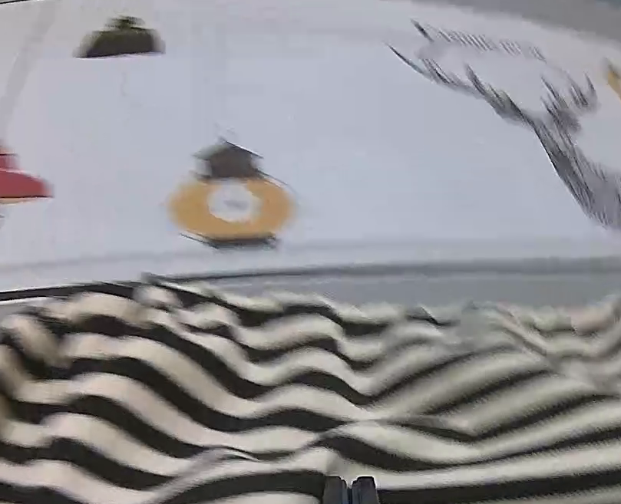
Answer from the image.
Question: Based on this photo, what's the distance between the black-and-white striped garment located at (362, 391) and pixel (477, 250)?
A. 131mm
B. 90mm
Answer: A

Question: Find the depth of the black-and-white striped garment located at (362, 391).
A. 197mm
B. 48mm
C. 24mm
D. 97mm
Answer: A

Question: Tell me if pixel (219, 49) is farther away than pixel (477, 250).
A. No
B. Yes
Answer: B

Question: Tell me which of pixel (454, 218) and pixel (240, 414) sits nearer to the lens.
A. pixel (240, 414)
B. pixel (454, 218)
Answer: A

